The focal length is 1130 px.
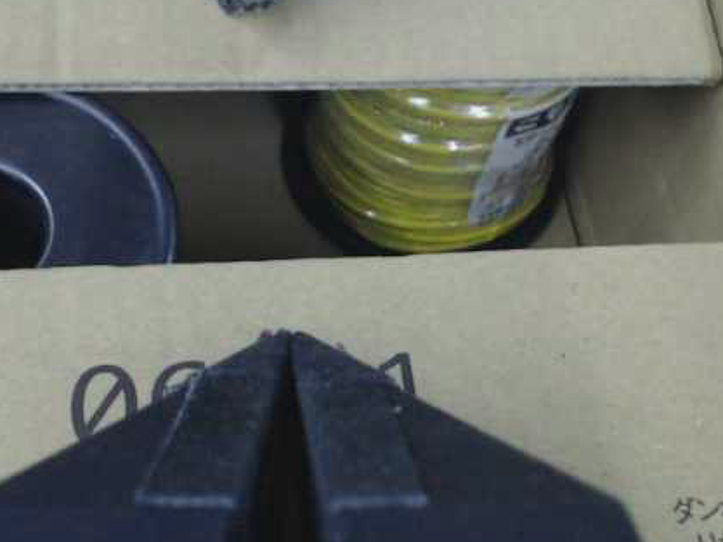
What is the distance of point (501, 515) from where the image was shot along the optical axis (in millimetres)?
94

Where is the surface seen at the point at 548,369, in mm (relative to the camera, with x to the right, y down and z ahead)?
(29, 16, 179)

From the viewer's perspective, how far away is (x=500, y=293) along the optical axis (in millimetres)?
186

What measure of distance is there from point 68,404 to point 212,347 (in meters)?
0.023

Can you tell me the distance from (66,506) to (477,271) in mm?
105

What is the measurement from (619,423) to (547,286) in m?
0.026

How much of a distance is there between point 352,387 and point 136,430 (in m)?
0.027

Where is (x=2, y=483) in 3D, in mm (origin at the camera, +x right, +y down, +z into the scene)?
(-33, 19, 100)

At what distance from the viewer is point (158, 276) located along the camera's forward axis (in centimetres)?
17.5

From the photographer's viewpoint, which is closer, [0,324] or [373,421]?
[373,421]

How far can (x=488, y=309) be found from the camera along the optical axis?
0.183 m

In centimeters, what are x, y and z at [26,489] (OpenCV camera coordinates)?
(-3.0, 1.9, 9.8)

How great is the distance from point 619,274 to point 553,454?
1.51 inches

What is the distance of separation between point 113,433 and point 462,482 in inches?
1.45

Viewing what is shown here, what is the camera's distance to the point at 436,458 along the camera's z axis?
0.108m

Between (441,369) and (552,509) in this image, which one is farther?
(441,369)

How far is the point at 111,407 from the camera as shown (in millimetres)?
161

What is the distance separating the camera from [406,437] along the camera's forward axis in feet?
0.372

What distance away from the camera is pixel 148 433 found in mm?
114

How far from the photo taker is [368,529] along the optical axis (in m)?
0.094
